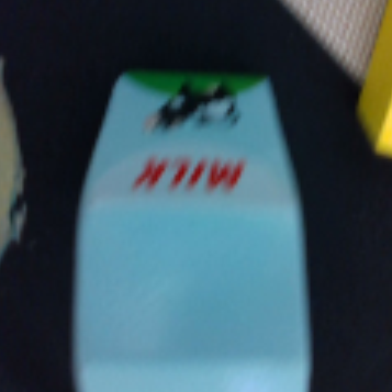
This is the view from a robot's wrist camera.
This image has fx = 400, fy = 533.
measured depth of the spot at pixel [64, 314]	17.7 cm
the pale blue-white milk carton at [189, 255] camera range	9.8 cm
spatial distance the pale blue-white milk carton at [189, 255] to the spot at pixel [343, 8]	8.2 cm
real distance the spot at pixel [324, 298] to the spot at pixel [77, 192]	10.9 cm
